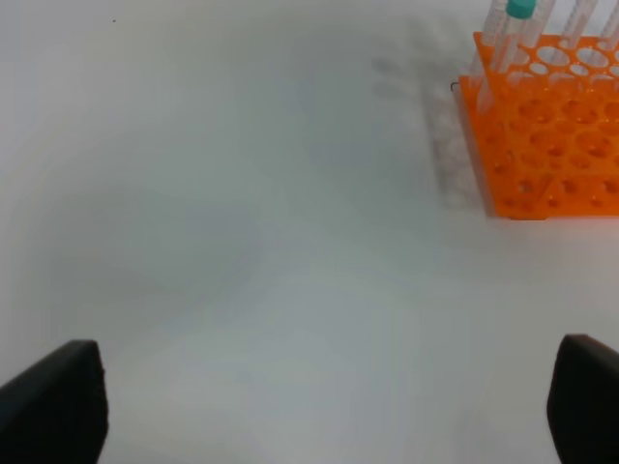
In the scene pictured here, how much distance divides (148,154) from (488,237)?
288 mm

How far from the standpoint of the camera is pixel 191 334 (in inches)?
15.65

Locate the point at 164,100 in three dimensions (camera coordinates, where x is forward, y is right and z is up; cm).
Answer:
(53.7, -13.7, 12.3)

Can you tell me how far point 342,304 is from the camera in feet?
1.377

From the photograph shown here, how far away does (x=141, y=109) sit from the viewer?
1.731 ft

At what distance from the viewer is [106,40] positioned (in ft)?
1.915

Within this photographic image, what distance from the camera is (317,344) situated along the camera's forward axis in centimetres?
40.0

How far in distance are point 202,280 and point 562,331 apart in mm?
259

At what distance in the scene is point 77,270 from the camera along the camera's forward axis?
1.385ft

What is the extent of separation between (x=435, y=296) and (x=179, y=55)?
1.133ft

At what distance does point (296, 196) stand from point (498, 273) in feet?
0.554

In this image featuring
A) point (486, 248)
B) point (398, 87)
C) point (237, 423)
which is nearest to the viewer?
point (237, 423)

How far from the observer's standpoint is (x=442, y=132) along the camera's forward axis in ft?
1.765

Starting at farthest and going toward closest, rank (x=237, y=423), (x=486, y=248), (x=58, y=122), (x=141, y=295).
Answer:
1. (x=58, y=122)
2. (x=486, y=248)
3. (x=141, y=295)
4. (x=237, y=423)

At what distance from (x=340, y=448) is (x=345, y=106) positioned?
1.034 ft

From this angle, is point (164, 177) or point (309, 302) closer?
point (309, 302)

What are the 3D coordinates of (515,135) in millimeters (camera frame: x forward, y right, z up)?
(457, 155, 77)

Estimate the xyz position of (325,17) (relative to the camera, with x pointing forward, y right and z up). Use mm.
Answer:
(635, 11, 234)

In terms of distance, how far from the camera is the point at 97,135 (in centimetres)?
50.4

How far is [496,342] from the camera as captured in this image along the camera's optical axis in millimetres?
411

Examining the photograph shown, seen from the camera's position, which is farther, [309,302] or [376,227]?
[376,227]

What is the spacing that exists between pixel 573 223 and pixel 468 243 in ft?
0.307

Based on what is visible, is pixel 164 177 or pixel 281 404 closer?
pixel 281 404
